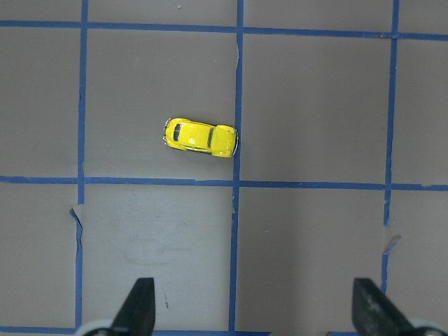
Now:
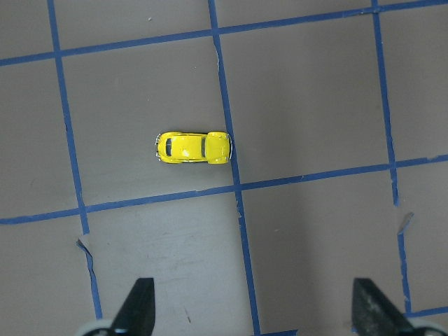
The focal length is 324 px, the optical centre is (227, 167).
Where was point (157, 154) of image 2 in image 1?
[164, 137]
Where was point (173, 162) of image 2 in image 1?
[179, 147]
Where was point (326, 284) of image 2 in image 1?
[306, 292]
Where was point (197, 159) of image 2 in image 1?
[202, 148]
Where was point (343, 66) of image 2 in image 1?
[356, 83]
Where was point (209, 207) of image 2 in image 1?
[205, 198]
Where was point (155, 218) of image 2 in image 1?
[150, 200]
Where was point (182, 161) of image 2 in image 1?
[187, 148]
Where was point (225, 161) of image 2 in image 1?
[229, 155]
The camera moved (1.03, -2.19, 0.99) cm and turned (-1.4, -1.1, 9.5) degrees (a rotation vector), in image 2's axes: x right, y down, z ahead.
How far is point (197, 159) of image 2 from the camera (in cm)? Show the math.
Match in image 1: (202, 148)
Lens distortion: small
Corrected for the turn = (202, 148) rotated by (1.4, 1.1, -9.5) degrees = (205, 144)
Shift in y = 144 - 159 = -15 px
Pixels from centre = 144 - 167 = -23 px
Depth = (focal length × move down - pixels from centre × move ahead) / shift = (324 × (-2.19) - (-23) × 0.99) / (-15) = (-709.56 - (-22.77)) / (-15) = -686.79 / (-15) = 45.8 cm
